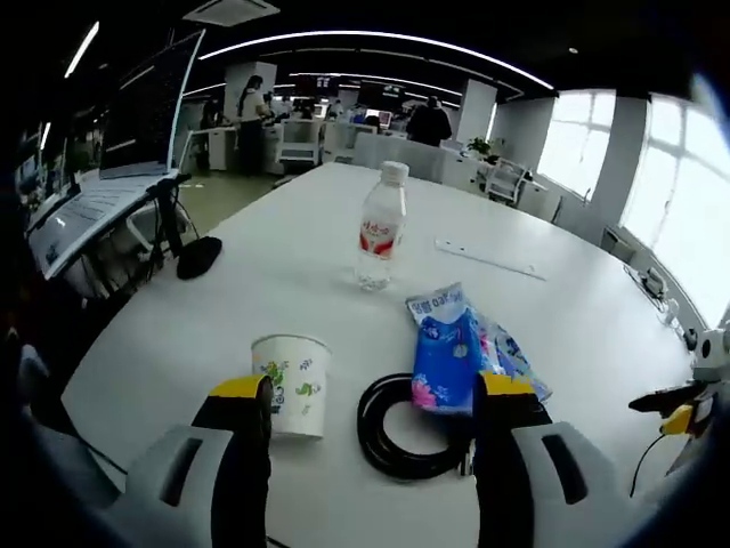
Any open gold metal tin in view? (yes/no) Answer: No.
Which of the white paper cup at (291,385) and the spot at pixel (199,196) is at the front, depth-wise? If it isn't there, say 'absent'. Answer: The white paper cup at (291,385).
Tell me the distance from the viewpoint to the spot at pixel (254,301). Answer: Close to 284 mm.
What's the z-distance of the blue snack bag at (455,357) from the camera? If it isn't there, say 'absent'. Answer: The camera is 224 mm from the blue snack bag at (455,357).
